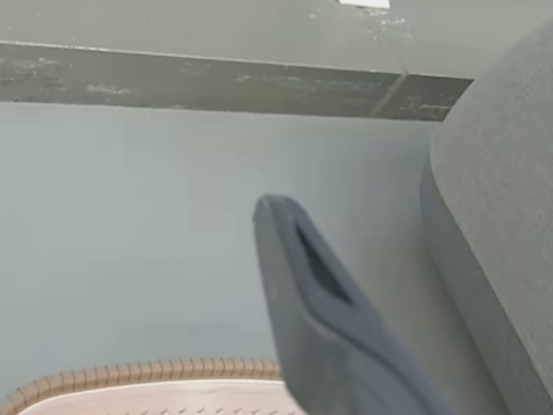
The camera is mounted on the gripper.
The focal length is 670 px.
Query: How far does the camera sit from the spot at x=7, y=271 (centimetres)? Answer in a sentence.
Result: It's about 51.1cm away.
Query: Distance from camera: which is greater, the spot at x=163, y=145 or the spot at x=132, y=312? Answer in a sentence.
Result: The spot at x=163, y=145 is the farther one.
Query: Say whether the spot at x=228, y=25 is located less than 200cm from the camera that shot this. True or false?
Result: true
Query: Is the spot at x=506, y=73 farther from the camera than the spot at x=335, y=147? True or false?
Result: false
